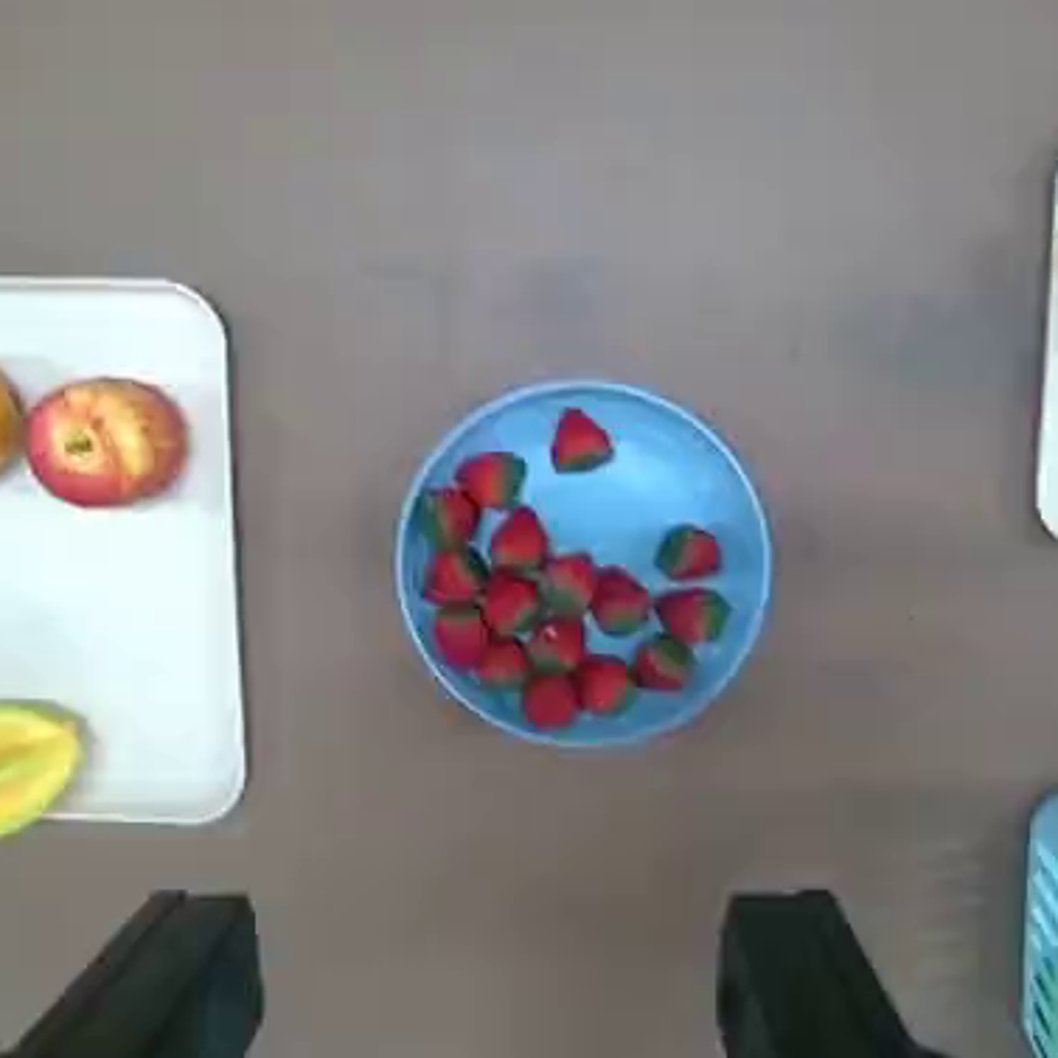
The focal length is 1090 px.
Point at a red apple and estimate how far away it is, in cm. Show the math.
Pixel: (105, 444)
Edges: (109, 380), (109, 506)
Apparent span = 506 - 380 = 126 px
Physical span ≈ 6.4 cm
Depth = focal length * physical span / apparent span = 1090 * 6.4 / 126 = 55.4 cm
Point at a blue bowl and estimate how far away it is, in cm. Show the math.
Pixel: (669, 467)
Edges: (397, 564), (770, 564)
Apparent span = 770 - 397 = 373 px
Physical span ≈ 19.9 cm
Depth = focal length * physical span / apparent span = 1090 * 19.9 / 373 = 58.2 cm
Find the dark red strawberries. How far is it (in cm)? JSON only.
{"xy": [554, 610], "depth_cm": 58.4}
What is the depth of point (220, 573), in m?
0.609
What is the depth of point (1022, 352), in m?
0.570
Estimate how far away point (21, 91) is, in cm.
55.9
